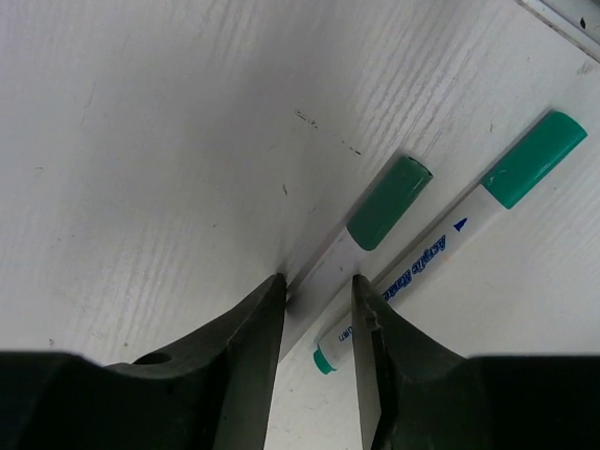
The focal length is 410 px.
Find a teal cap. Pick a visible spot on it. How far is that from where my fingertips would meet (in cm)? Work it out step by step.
Where the fingertips would meet: pixel (317, 286), depth ≈ 14.9 cm
Teal cap: pixel (545, 145), depth ≈ 12.3 cm
Forward = object depth − fingertip depth = 12.3 − 14.9 = -2.6 cm
Right of the fingertips ≈ 7.0 cm
Down from the fingertips ≈ -4.5 cm
Total distance = √(forward² + right² + down²) = √((-2.6)² + 7.0² + (-4.5)²) = 8.7 cm
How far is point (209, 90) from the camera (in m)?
0.11
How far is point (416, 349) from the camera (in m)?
0.09
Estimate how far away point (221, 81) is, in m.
0.11
